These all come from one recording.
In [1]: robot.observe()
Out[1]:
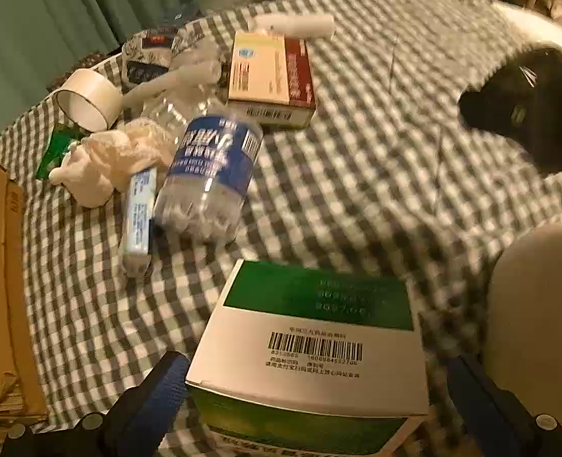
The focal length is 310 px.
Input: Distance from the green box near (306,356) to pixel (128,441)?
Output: 7.2 cm
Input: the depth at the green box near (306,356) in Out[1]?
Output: 11.2 cm
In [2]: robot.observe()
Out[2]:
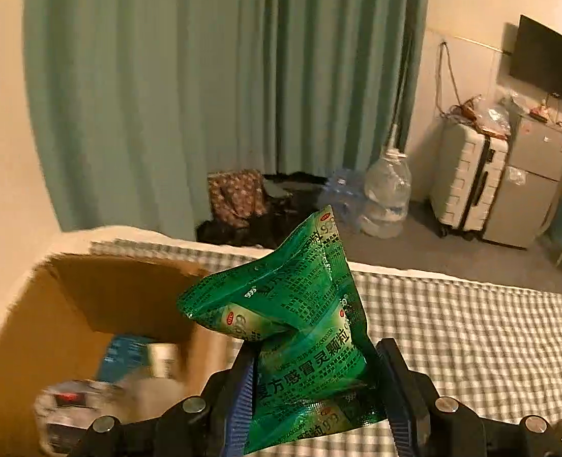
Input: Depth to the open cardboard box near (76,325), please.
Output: 33.6 cm
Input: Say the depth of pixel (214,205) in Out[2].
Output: 156.8 cm
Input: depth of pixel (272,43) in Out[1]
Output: 26.5 cm
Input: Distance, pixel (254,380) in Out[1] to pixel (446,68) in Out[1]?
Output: 35.2 cm
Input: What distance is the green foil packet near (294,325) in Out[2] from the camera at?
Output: 9.6 cm
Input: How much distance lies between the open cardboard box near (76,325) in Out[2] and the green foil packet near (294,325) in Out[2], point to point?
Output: 37.8 cm
